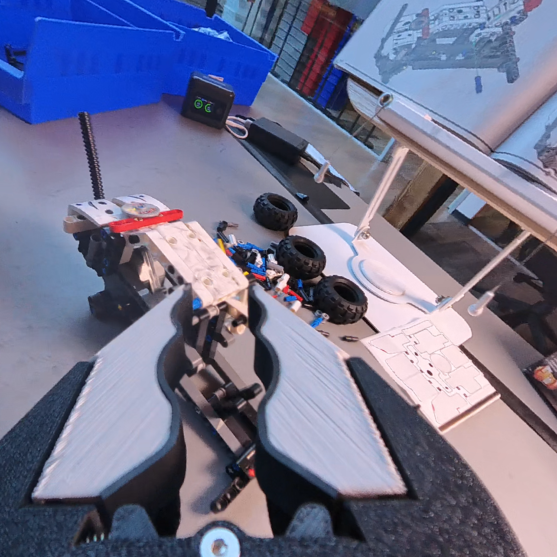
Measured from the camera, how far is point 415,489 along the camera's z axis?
64 mm

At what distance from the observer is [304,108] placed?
4.63m

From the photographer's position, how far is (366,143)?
4.54 m

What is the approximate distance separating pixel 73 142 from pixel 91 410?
1.380ft

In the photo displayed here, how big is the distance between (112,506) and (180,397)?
17.3cm

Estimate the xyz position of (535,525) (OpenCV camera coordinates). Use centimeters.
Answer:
(19.2, 19.3, 28.2)

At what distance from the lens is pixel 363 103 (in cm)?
41.0

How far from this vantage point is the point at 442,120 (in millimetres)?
355

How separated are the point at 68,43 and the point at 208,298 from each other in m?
0.36

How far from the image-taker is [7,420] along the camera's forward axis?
0.16 m

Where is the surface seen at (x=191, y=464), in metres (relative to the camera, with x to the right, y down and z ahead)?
(-0.053, 0.111, 0.187)

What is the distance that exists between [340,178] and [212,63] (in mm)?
308

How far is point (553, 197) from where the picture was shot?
30.5cm

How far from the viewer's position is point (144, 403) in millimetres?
73

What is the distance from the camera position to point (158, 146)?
48.4 centimetres

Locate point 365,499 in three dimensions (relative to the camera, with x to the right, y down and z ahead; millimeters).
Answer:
(15, 40, 61)

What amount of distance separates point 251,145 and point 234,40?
1.098ft
